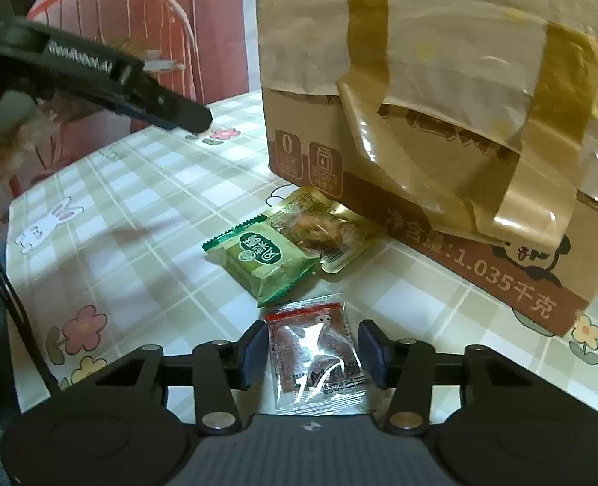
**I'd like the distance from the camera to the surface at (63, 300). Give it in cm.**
19.4

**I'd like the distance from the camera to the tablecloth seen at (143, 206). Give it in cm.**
28.3

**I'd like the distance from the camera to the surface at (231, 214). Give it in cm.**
26.0

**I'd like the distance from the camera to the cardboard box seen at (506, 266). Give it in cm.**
15.6

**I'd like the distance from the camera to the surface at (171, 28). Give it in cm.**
45.2

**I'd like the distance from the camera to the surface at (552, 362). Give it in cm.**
13.2

